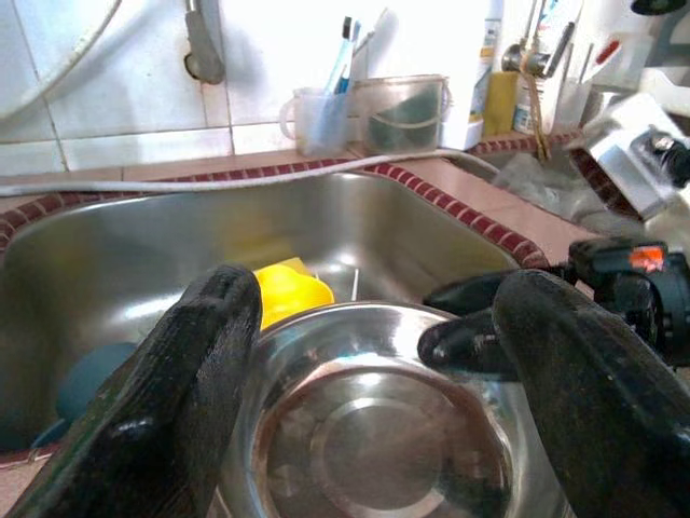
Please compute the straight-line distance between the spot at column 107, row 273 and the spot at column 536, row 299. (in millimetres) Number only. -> 483
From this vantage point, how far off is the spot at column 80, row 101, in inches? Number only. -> 18.6
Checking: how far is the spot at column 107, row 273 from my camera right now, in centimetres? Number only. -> 46.6
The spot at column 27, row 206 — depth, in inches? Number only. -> 16.3
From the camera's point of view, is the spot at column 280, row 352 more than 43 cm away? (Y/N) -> N
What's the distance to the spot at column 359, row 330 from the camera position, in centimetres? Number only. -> 23.9
